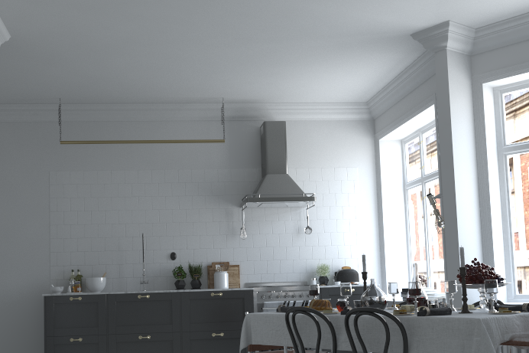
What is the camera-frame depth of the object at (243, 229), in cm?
841.5
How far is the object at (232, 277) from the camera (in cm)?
837.4
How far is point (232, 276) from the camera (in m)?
8.416
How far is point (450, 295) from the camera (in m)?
4.750
